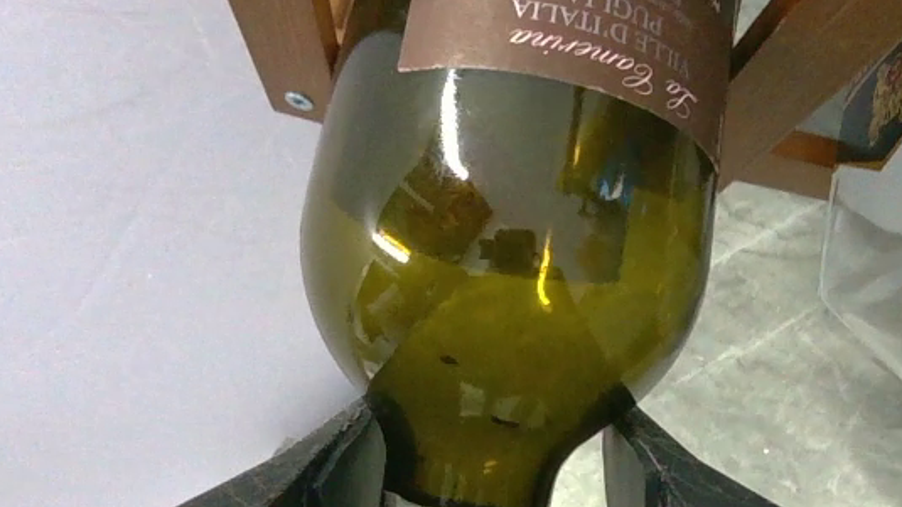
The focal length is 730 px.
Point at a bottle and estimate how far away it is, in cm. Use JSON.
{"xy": [504, 233], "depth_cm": 10.8}
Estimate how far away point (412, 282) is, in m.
0.110
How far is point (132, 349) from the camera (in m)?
0.330
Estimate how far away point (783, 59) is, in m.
0.133
